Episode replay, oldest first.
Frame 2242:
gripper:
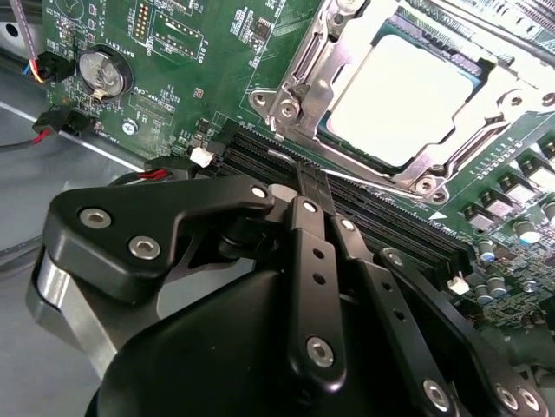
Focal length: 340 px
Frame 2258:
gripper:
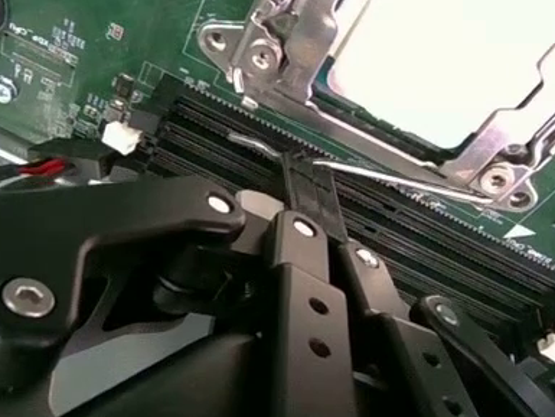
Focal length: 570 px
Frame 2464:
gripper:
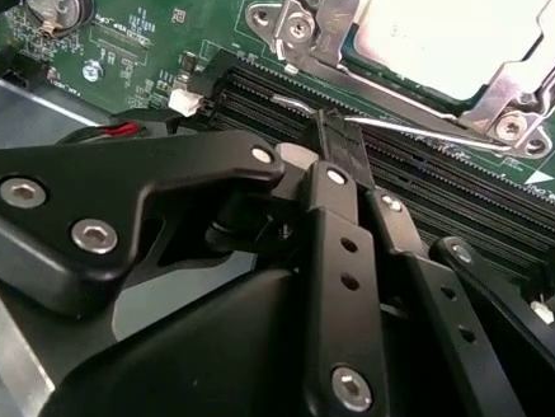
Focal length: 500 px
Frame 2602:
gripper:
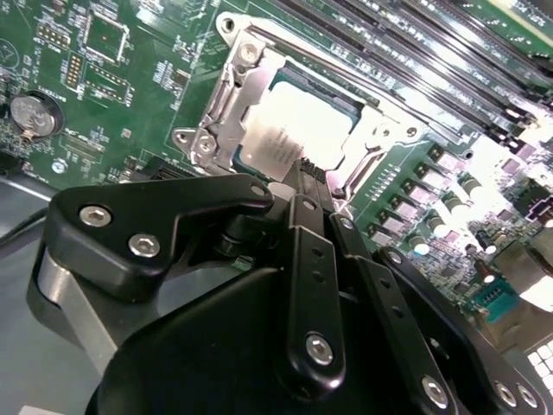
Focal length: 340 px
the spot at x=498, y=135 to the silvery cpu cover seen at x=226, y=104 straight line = 12.1cm
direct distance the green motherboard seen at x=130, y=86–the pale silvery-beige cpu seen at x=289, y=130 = 7.6cm
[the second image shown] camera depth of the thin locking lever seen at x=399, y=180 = 16.4cm
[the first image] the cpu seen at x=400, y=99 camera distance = 12.7cm
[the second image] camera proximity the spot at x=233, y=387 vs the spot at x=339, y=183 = The spot at x=233, y=387
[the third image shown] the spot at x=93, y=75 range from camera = 18.1cm
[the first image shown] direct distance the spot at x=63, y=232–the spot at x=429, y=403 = 7.9cm
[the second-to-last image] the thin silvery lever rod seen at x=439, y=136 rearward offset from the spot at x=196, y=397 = 9.4cm
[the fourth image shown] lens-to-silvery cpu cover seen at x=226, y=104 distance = 15.1cm
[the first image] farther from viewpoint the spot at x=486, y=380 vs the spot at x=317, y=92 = The spot at x=317, y=92
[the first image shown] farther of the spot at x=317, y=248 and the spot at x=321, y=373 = The spot at x=317, y=248
